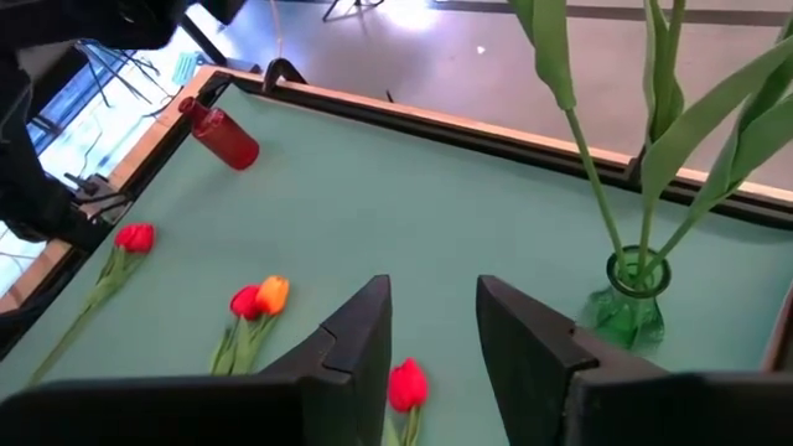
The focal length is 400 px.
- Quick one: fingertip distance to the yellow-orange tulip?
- Roughly 40.9 cm.
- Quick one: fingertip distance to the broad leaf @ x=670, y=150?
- Roughly 15.5 cm.
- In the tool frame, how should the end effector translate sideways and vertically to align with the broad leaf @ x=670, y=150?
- Right 11.9 cm / up 2.1 cm.
